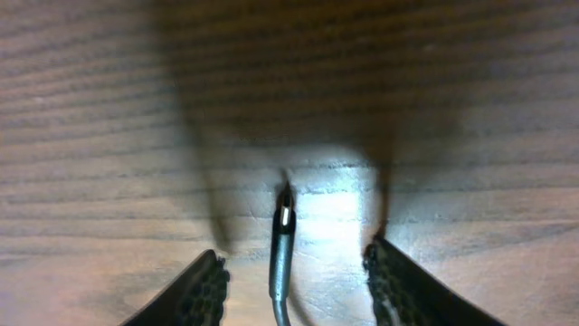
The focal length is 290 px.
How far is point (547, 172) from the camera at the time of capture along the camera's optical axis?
0.238 ft

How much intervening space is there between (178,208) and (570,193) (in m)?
0.108

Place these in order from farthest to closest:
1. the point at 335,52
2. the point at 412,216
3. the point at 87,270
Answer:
the point at 87,270
the point at 412,216
the point at 335,52

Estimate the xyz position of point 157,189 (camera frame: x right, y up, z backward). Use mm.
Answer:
(-38, -8, -87)

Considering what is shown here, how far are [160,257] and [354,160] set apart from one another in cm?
7.9

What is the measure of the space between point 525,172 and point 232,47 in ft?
0.253

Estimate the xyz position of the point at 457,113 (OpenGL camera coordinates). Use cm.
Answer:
(3.8, 1.1, -6.5)

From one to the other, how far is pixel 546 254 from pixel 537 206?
0.075 feet

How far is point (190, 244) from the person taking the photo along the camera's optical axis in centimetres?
10.1

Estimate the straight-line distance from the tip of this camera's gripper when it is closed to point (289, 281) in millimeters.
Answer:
8

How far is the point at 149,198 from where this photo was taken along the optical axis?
0.293 feet

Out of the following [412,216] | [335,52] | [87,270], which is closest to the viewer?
[335,52]

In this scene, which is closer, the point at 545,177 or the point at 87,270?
the point at 545,177

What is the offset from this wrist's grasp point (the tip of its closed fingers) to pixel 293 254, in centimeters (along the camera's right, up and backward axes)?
(0.2, 0.4, -0.5)

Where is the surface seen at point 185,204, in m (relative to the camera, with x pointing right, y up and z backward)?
(-0.031, -0.013, -0.089)

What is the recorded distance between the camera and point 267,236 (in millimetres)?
96

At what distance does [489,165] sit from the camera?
0.238 ft

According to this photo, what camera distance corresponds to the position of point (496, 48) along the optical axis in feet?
0.186

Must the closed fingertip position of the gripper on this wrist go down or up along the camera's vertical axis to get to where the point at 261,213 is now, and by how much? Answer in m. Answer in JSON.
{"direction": "up", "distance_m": 0.019}

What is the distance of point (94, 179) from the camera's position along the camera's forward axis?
86 mm

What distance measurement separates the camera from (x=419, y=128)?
2.69 inches

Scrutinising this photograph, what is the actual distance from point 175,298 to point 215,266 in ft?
0.068

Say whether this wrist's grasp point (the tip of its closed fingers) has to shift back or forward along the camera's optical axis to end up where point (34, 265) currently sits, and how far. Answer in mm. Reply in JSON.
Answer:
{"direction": "forward", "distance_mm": 23}

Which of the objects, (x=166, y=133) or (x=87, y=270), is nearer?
(x=166, y=133)

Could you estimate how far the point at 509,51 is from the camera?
57mm
